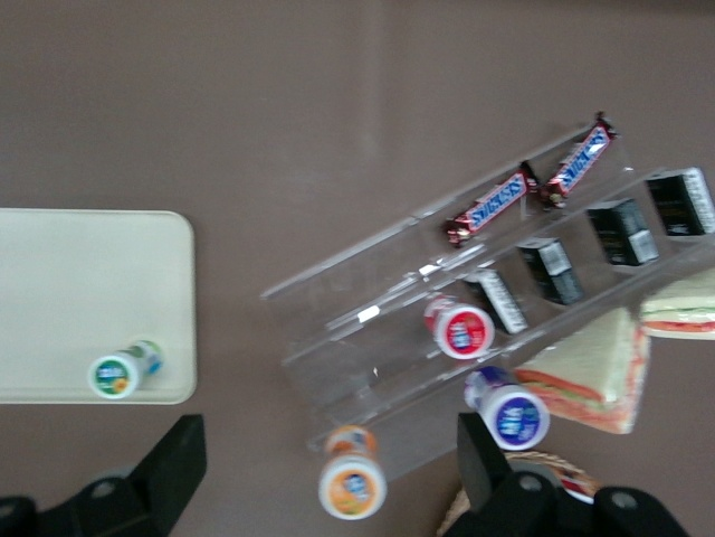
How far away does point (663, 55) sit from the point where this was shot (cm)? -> approx. 58.4 centimetres
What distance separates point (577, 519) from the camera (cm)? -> approx. 9.1 centimetres
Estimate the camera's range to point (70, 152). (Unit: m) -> approx. 0.572 metres
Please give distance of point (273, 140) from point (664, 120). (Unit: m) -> approx. 0.538 metres
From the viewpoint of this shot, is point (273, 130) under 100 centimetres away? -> yes
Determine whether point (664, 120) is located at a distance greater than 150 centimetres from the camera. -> no
